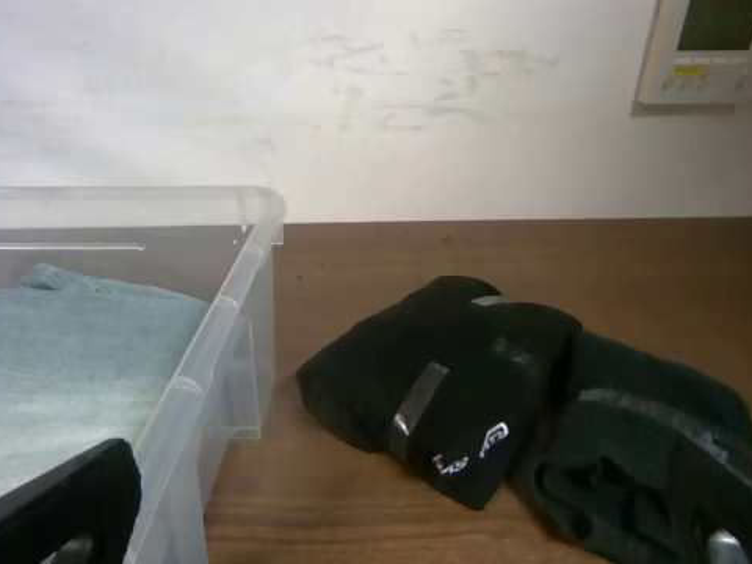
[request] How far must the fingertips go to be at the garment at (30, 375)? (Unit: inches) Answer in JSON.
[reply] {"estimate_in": 10.7}
